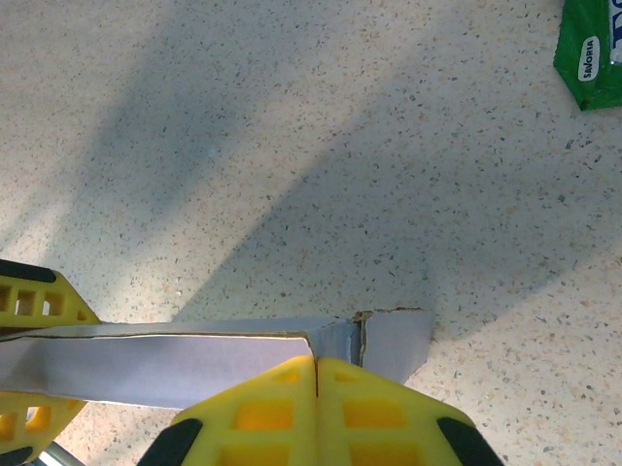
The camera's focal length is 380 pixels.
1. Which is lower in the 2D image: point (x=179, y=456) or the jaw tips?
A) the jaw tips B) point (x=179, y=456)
B) point (x=179, y=456)
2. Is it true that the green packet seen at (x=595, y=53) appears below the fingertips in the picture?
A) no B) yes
A) no
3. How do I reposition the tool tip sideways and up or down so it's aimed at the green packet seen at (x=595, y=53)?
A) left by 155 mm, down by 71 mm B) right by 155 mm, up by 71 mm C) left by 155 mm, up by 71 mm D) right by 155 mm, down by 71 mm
B) right by 155 mm, up by 71 mm
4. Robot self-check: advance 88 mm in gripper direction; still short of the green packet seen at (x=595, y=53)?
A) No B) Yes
B) Yes
